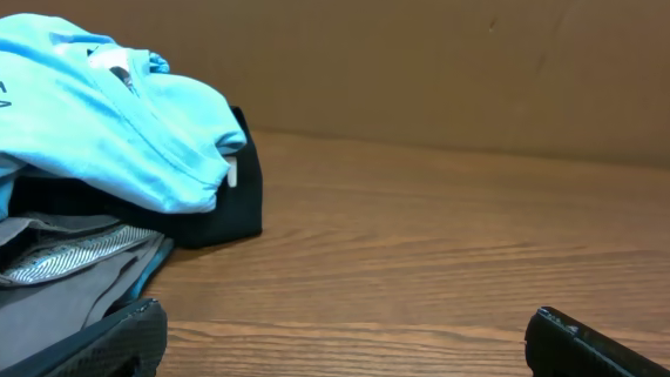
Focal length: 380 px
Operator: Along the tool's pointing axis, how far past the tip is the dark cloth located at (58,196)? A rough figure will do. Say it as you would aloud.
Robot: seventeen centimetres
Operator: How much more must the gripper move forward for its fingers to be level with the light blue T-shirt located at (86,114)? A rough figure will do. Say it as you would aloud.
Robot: nineteen centimetres
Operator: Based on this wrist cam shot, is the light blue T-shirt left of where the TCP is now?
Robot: yes
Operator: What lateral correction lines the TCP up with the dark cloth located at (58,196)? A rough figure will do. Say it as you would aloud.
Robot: twenty-one centimetres left
